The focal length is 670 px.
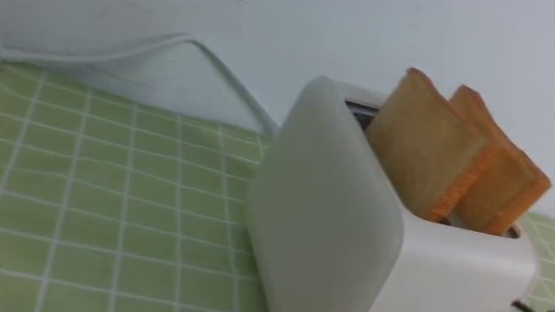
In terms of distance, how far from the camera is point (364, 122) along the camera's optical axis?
535mm

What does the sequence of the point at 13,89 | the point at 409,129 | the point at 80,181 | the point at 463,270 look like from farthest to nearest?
the point at 13,89
the point at 80,181
the point at 409,129
the point at 463,270

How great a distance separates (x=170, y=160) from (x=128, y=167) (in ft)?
0.17

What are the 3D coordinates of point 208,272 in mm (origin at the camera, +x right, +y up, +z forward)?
(-57, -97, 551)

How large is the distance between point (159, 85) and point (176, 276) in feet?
0.95

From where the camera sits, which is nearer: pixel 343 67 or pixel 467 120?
pixel 467 120

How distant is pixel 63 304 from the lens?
0.46m

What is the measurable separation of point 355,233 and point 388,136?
3.87 inches

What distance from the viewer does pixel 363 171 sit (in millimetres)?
444

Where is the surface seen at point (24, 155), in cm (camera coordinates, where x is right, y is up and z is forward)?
(-21.9, 0.0, 58.4)

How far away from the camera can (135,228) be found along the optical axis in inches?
22.12

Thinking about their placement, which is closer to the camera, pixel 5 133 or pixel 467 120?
pixel 467 120

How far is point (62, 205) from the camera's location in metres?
0.55

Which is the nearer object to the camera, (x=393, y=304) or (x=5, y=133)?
(x=393, y=304)

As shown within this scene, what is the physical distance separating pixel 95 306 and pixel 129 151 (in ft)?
0.71

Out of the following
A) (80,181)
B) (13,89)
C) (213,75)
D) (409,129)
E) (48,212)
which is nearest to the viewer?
(409,129)

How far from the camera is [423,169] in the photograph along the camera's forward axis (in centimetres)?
45.3

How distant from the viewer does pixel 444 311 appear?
17.03 inches

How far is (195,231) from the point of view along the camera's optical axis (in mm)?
590

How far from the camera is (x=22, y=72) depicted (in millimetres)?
701

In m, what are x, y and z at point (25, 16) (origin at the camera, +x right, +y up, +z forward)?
(-0.258, 0.143, 0.699)

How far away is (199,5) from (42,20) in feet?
0.53

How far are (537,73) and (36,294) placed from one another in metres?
0.62
